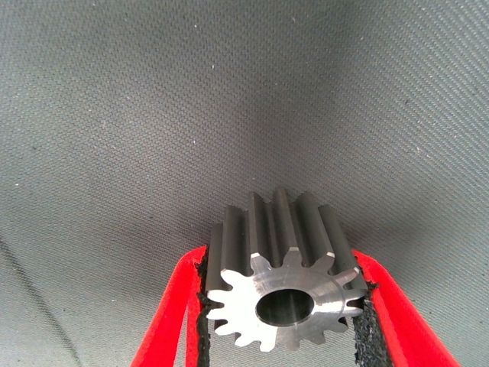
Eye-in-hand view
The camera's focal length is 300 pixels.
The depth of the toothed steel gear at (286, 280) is three inches.
